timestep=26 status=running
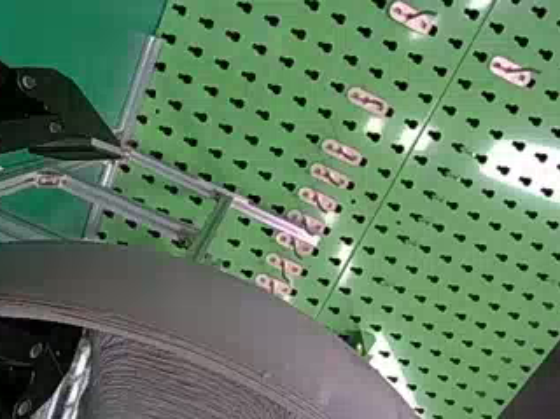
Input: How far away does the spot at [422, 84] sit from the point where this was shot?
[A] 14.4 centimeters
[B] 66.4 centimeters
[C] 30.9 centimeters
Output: B
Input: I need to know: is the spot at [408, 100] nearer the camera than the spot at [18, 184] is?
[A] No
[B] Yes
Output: A
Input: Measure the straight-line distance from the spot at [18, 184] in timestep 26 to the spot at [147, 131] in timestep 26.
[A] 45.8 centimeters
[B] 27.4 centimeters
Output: B
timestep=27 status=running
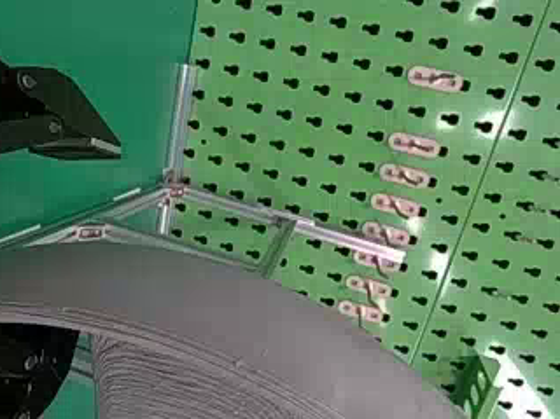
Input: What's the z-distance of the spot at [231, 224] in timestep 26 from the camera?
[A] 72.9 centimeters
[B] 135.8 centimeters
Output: A
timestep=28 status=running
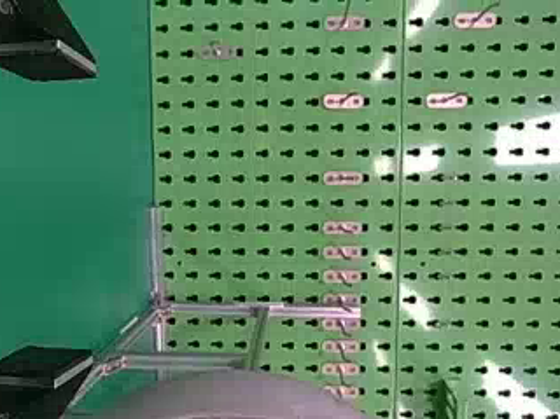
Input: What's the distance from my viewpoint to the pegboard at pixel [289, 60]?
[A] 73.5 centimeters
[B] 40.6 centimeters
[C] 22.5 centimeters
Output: A
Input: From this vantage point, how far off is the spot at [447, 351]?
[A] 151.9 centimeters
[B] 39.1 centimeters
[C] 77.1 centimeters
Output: C
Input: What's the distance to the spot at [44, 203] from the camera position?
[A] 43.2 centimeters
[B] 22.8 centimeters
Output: A
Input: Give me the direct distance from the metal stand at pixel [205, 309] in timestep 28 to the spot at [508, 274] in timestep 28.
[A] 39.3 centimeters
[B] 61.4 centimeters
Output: B
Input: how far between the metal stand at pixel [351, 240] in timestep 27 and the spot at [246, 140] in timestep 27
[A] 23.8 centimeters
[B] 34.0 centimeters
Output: A
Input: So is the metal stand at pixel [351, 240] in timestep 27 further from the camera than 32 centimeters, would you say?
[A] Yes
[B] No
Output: A
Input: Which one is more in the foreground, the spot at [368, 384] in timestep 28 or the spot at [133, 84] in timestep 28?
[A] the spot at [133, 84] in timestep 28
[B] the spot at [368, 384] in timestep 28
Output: A
